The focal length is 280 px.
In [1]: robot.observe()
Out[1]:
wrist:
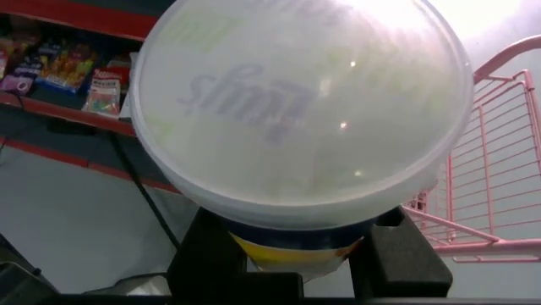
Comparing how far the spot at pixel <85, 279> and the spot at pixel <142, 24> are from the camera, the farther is the spot at pixel <85, 279>.
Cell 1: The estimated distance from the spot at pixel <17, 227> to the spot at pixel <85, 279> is 41cm.
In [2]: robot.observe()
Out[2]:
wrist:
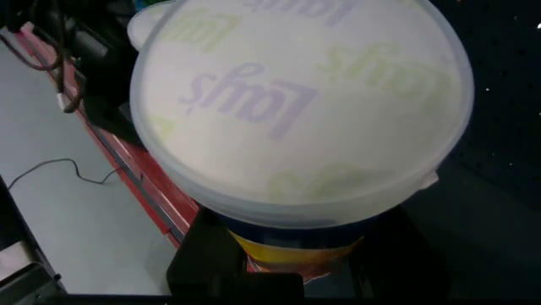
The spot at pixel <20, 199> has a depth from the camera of 134cm.
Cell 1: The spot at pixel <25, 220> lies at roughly 123cm from the camera.
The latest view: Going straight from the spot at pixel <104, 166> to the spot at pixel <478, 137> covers 154cm.
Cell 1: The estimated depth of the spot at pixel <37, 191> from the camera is 127cm.
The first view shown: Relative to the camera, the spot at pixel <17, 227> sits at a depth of 122cm.
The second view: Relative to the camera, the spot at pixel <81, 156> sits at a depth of 145cm.
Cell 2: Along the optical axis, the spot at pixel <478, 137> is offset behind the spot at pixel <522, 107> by 4cm.
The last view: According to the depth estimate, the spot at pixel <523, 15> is 25cm from the camera.
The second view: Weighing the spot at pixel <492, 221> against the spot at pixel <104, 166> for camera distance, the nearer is the spot at pixel <492, 221>.
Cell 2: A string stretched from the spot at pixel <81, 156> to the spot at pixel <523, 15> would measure 171cm.
